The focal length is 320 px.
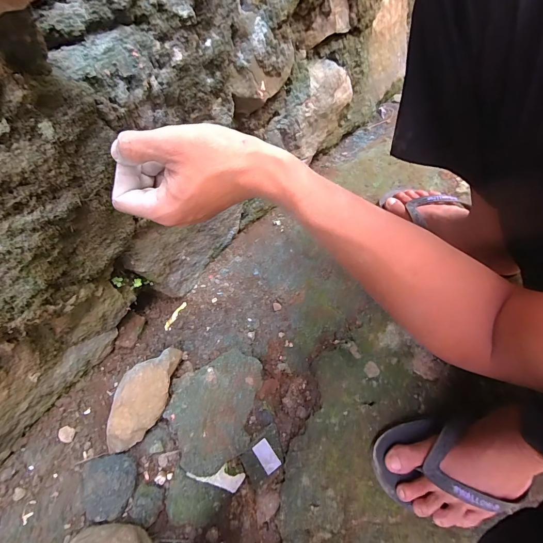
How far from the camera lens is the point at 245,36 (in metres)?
0.43

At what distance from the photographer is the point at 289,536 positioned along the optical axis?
40.2 cm

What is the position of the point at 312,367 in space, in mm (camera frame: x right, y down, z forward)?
(65, 151, 511)

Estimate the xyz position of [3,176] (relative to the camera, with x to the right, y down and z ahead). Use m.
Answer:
(-0.203, -0.072, 0.246)

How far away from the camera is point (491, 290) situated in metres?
0.24

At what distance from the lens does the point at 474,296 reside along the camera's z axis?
23.5 centimetres

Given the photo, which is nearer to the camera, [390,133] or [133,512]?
[133,512]

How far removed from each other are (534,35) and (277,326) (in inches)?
18.00

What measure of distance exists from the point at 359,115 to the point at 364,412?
64.2 centimetres

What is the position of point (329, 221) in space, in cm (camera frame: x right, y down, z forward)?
(4.3, -3.6, 23.8)

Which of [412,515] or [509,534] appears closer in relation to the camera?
[509,534]

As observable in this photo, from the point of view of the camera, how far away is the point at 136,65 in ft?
1.08

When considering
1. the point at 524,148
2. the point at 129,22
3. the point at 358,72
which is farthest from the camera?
the point at 358,72

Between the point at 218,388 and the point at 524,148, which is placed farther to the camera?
the point at 218,388

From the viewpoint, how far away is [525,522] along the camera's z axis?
0.786ft

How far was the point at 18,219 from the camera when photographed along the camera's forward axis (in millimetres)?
272

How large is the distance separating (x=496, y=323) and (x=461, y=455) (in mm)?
254

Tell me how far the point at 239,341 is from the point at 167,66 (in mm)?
378

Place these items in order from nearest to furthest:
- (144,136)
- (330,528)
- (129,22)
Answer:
(144,136), (129,22), (330,528)

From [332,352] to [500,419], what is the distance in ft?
0.75

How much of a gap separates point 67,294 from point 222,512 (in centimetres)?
35.1

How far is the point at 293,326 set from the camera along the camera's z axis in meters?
0.55

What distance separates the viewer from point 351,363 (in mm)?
510
